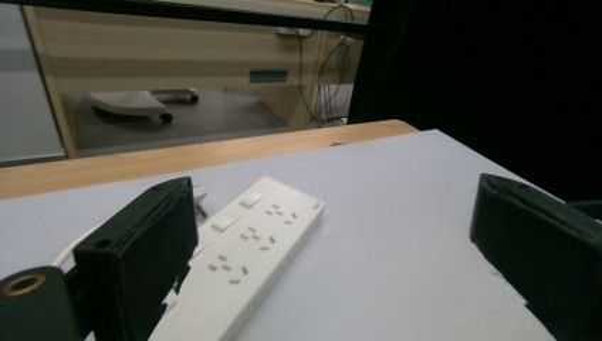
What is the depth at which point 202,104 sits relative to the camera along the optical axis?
2091 mm

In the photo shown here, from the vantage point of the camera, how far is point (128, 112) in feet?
5.492

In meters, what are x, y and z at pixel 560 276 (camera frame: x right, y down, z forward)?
(0.056, 0.023, 0.066)

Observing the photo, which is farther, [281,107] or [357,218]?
[281,107]

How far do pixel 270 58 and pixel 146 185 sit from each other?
4.350 feet

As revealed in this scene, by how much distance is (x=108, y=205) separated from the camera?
33.0 centimetres

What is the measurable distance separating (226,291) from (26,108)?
1.350 meters

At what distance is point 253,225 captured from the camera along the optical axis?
308 mm

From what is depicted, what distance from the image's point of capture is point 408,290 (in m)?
0.305

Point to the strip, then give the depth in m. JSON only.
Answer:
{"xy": [244, 262], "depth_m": 0.270}

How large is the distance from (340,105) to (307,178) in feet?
5.212

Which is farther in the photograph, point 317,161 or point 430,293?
point 317,161

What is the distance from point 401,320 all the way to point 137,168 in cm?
37.8

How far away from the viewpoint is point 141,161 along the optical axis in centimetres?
44.0

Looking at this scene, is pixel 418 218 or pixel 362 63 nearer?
pixel 418 218

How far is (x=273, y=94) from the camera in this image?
2.131m

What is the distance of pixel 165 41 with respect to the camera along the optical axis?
50.31 inches

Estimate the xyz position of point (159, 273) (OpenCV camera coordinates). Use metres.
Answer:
(-0.034, 0.024, 0.073)
